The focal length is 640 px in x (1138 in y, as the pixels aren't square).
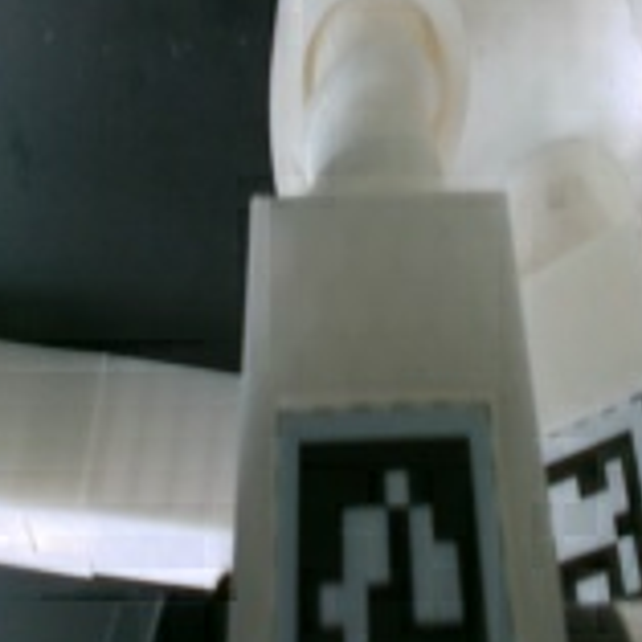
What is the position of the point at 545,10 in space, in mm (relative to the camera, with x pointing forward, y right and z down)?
(124, 44, -34)

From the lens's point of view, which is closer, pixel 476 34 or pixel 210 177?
pixel 476 34

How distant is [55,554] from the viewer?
190mm

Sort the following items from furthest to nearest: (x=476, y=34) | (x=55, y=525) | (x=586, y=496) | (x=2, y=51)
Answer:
(x=55, y=525) > (x=2, y=51) > (x=476, y=34) > (x=586, y=496)

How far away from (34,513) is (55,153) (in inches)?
2.26

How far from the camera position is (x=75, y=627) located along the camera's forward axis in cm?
28.4

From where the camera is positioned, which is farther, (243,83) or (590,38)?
(243,83)

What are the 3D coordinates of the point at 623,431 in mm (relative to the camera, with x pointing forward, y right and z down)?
(105, 50, 10)

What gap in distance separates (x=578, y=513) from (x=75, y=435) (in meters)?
0.140

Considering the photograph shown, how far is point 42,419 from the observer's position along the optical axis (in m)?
0.190

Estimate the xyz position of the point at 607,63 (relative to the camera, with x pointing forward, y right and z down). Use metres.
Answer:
(0.128, 0.058, -0.029)

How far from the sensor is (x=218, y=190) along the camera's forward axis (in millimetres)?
167

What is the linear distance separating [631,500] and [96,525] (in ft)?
0.456

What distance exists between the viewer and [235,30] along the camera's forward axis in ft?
0.475

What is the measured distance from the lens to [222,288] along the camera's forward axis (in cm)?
18.4

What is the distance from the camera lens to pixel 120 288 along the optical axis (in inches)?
7.33

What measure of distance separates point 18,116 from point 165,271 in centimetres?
4.3

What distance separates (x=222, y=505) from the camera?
18.5cm

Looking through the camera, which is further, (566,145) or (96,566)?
(96,566)

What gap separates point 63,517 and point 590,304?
141mm

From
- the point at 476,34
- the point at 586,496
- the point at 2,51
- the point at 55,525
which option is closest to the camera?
the point at 586,496

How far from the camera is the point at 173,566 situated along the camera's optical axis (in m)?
0.192
